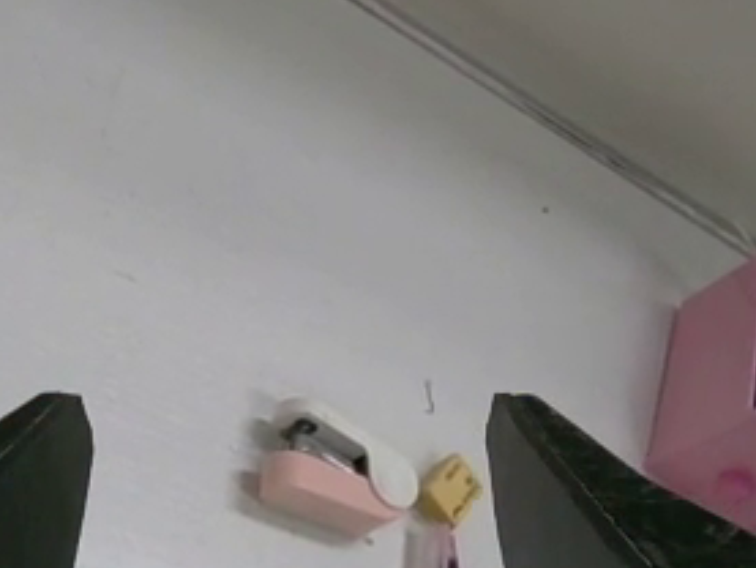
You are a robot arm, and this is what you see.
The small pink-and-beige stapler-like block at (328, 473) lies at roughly 41.4cm from the camera.
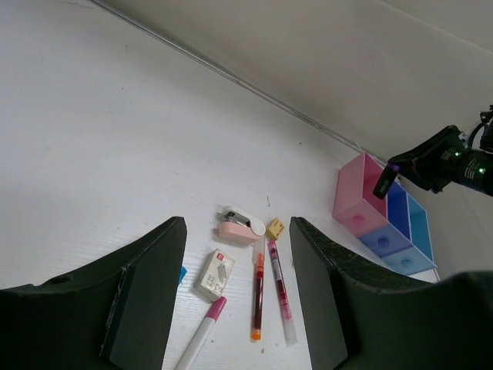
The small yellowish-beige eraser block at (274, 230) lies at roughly 45.5cm from the camera.
